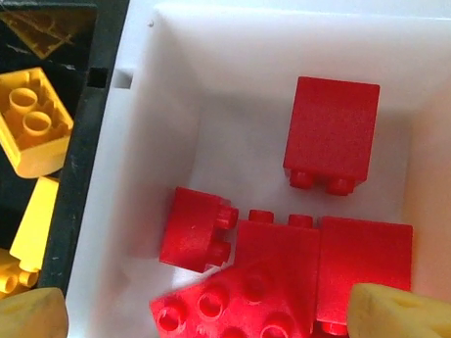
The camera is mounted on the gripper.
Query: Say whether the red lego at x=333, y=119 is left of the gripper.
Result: No
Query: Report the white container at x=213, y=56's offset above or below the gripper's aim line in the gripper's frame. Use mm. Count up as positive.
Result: 45
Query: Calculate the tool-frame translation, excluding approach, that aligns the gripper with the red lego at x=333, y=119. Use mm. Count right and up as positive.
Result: (50, 23)
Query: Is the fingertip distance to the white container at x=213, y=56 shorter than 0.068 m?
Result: No
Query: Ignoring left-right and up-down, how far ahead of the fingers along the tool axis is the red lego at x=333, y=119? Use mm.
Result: 72
